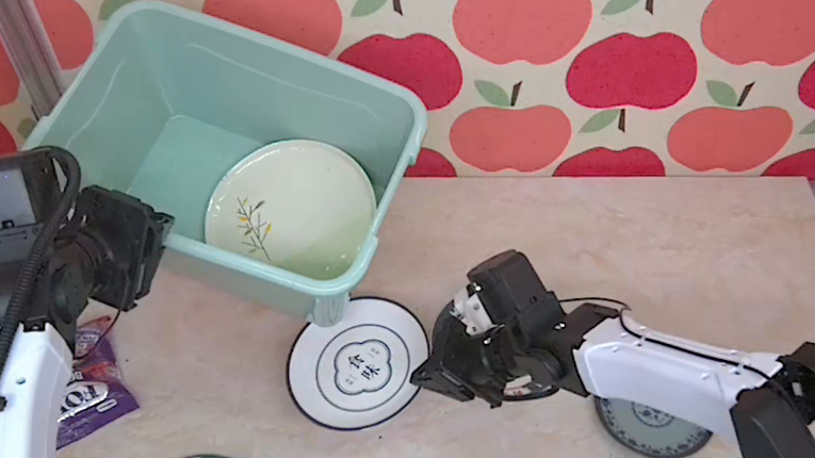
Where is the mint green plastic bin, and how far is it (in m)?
(163, 101), 0.957 m
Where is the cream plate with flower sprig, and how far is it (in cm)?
(299, 206), 95.0 cm
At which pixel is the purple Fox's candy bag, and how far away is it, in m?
(97, 392), 0.966 m
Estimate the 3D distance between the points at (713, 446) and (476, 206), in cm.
48.9
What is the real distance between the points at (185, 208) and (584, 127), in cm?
61.1
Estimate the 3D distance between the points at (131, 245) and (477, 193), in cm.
65.7
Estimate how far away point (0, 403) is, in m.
0.468
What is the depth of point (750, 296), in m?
1.097
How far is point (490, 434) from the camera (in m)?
0.970
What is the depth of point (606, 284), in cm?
111.4
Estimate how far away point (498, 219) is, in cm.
119.7
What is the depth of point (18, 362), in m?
0.485
